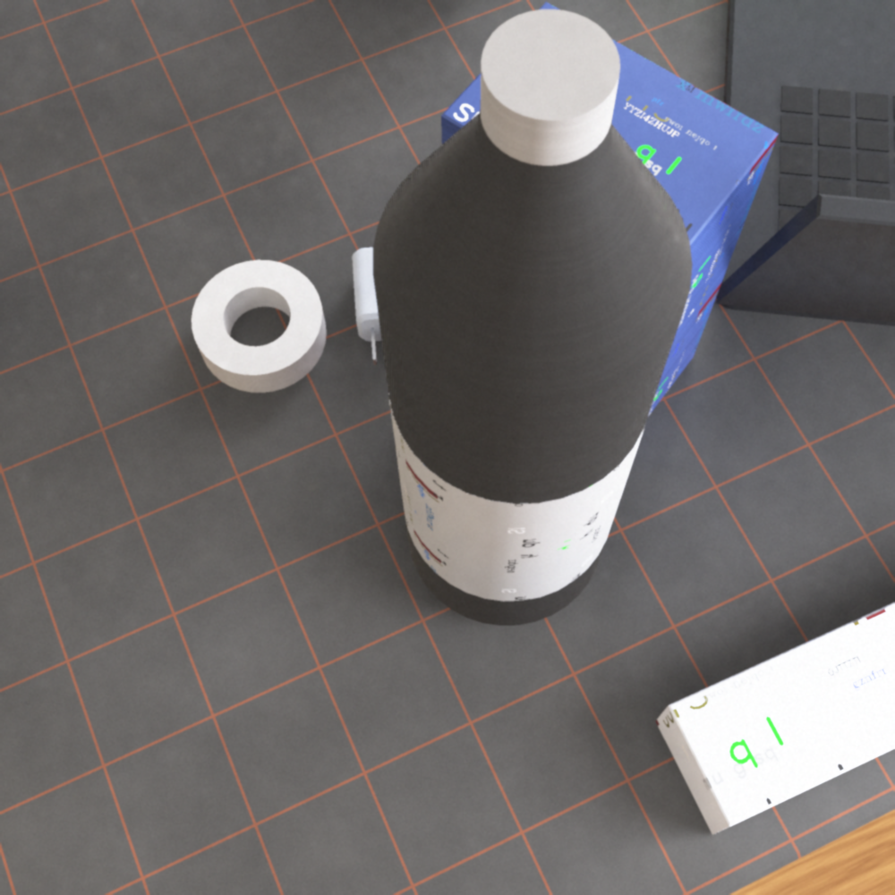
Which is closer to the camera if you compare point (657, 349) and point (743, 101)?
Point (657, 349)
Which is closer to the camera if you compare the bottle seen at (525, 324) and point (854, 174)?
The bottle seen at (525, 324)
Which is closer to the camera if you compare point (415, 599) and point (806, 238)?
Point (806, 238)
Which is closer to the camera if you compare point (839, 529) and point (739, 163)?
Point (739, 163)
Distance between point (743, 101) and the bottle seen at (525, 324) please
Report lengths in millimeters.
Approx. 378 millimetres
